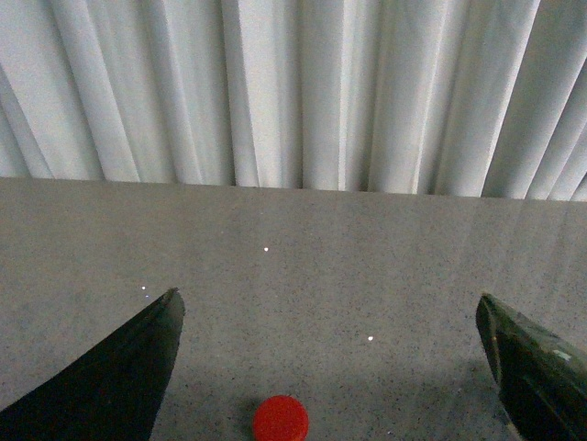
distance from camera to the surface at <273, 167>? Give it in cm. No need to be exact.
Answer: Approx. 69 centimetres
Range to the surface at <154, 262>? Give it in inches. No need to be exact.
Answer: Approx. 20 inches
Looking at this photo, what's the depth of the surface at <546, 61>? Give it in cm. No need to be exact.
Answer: Approx. 53 centimetres
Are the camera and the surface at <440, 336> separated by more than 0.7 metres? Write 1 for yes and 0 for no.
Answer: 0
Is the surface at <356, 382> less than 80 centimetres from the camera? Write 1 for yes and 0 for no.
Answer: 1
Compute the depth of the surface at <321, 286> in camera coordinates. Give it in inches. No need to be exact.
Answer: Approx. 18 inches
